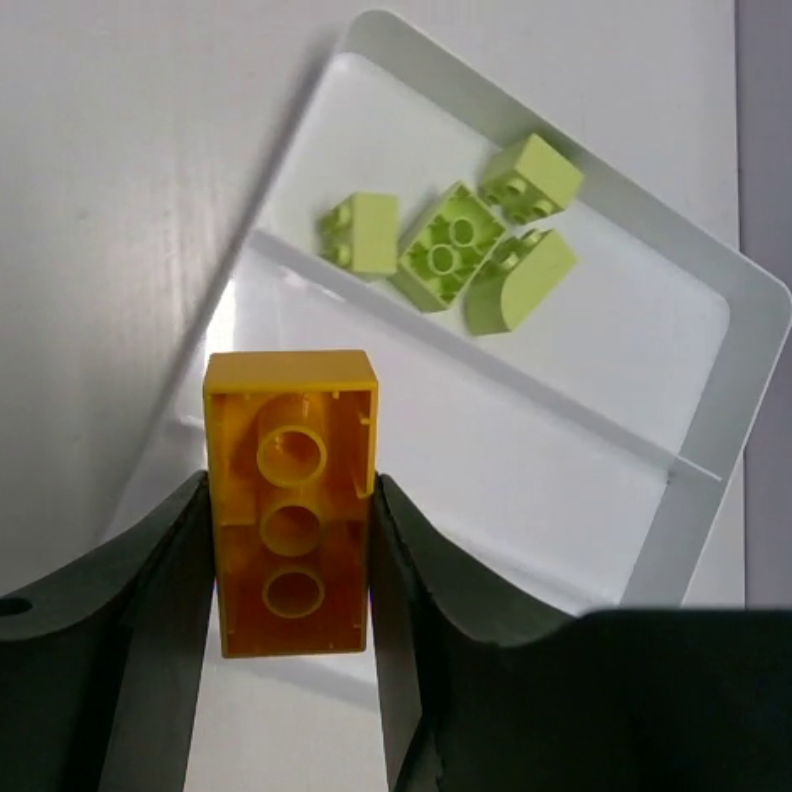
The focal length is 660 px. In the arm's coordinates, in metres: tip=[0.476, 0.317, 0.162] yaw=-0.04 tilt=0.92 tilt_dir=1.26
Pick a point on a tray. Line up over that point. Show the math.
Tray: at (571, 443)
Going straight down, the gripper lands at: (295, 488)
Gap right in the image ≈ 0.187 m
Gap up in the image ≈ 0.000 m
Image right, in the arm's axes = (cos(yaw), sin(yaw)) = (cos(-0.04), sin(-0.04)) = (0.999, -0.040)
Image up, in the arm's axes = (-sin(yaw), cos(yaw)) = (0.040, 0.999)
Move = gap right × image right + gap up × image up = 0.187 × (0.999, -0.040) + 0.000 × (0.040, 0.999) = (0.187, -0.007) m
New position = tip + move = (0.476, 0.317) + (0.187, -0.007) = (0.663, 0.310) m
Distance to move = √(0.187² + (-0.007)²) = 0.187 m
Already lined up (within 0.02 m)? 0.187 ≥ 0.02, so no
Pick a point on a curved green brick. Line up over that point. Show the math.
Curved green brick: at (527, 265)
Going straight down, the gripper lands at: (295, 488)
Gap right in the image ≈ 0.135 m
Gap up in the image ≈ 0.079 m
Image right, in the arm's axes = (cos(yaw), sin(yaw)) = (cos(-0.04), sin(-0.04)) = (0.999, -0.040)
Image up, in the arm's axes = (-sin(yaw), cos(yaw)) = (0.040, 0.999)
Move = gap right × image right + gap up × image up = 0.135 × (0.999, -0.040) + 0.079 × (0.040, 0.999) = (0.138, 0.074) m
New position = tip + move = (0.476, 0.317) + (0.138, 0.074) = (0.614, 0.391) m
Distance to move = √(0.138² + 0.074²) = 0.157 m
Already lined up (within 0.02 m)? 0.157 ≥ 0.02, so no
